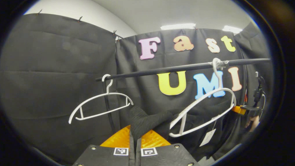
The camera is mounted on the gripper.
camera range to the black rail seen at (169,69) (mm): 278
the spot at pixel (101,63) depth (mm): 955
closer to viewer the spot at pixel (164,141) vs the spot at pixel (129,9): spot at pixel (164,141)
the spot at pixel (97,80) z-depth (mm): 415
